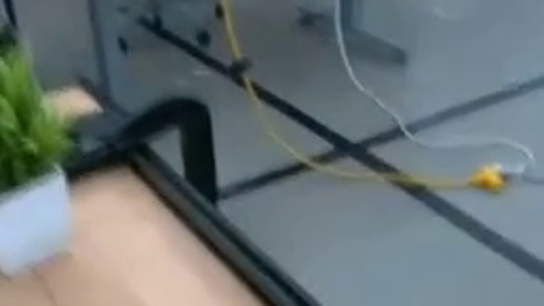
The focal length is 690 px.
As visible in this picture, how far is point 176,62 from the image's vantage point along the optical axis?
123.51 inches

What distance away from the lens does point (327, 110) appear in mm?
2673

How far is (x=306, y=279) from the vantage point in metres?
1.787

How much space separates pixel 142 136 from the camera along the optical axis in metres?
0.610

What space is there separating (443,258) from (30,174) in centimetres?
156.8

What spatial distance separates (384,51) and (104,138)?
2.649m

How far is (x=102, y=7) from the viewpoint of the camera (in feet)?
8.505

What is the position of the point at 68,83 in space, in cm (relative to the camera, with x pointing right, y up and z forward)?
(-82.7, 27.6, 276.0)

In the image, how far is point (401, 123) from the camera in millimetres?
2565

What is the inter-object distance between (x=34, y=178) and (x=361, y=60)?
2734 millimetres

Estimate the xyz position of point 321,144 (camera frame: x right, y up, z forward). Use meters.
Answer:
(0.170, 0.023, 2.440)

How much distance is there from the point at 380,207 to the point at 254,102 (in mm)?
859

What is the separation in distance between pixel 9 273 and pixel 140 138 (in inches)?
7.16

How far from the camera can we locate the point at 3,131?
0.423 m

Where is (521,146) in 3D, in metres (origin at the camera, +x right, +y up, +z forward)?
(0.847, 0.014, 2.385)

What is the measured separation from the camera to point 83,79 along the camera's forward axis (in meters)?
2.797

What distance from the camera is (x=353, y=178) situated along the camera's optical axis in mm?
2237

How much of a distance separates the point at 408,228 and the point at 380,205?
14.3 centimetres
